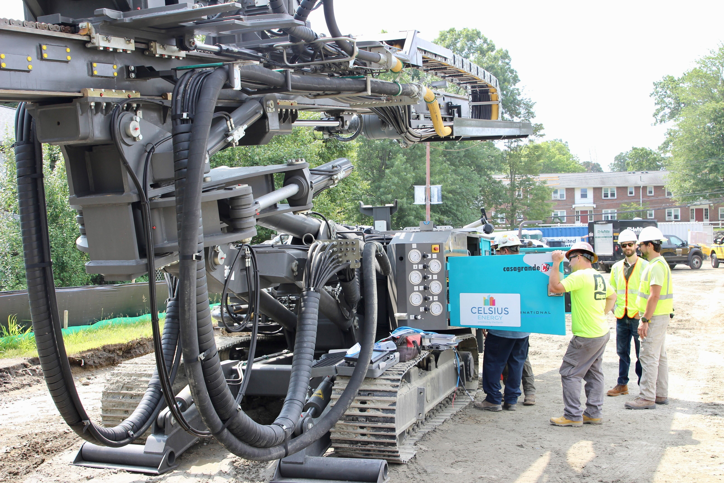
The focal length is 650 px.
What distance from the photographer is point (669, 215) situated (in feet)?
216

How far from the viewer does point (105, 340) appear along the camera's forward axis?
10891mm

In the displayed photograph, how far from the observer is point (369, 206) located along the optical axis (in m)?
9.30

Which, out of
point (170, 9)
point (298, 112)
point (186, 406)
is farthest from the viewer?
point (186, 406)

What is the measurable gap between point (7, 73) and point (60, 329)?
4.37 ft

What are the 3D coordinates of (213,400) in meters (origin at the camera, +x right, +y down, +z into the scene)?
(-0.79, 0.85, 3.47)

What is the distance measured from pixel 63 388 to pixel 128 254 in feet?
2.65

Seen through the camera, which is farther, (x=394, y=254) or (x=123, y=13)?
(x=394, y=254)

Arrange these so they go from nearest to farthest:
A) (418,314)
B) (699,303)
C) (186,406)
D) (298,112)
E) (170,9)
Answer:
(170,9), (298,112), (186,406), (418,314), (699,303)

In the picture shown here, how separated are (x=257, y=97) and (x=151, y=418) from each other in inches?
94.4

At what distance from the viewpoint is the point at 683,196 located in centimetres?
5334

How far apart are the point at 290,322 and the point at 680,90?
194 ft

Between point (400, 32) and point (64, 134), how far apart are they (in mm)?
3290

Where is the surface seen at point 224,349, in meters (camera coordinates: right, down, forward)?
(-1.56, 1.22, 7.41)

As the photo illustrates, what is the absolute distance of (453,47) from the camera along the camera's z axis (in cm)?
4791

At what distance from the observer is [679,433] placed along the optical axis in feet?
21.8

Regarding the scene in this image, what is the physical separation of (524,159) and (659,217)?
1027 inches

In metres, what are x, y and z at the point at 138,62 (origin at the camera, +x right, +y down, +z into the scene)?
(-1.19, -0.95, 3.48)

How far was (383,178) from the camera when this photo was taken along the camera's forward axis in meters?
35.8

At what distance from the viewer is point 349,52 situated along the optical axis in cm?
452

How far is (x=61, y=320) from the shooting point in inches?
458

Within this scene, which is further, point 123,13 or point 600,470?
point 600,470

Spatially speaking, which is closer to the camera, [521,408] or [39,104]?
[39,104]
